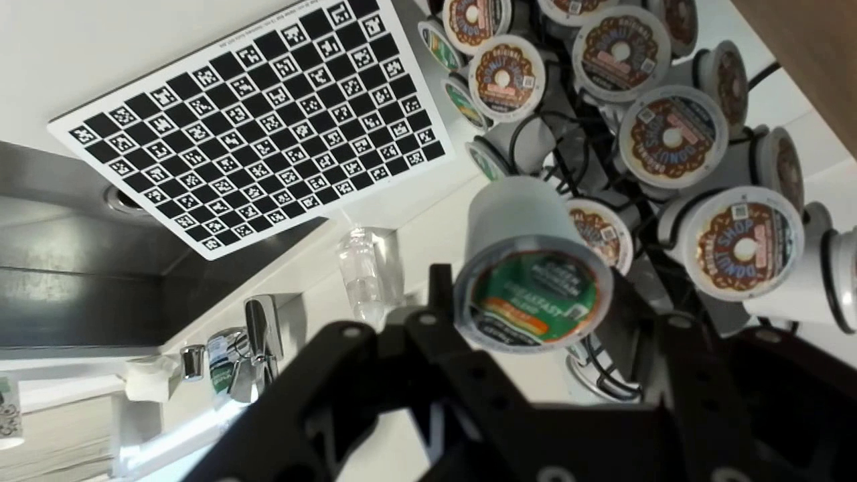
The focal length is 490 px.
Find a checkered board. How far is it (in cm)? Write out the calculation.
Position in the image: (260, 134)
Opposite edges: (125, 188), (415, 62)
Span in the image = sqrt((415 - 125)^2 + (188 - 62)^2) = 316 px
Actual span ≈ 28.8 cm
Depth = focal length * actual span / span in the image = 490 * 28.8 / 316 = 44.7 cm
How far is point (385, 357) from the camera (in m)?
0.12
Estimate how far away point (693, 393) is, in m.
0.09
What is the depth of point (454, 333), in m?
0.12
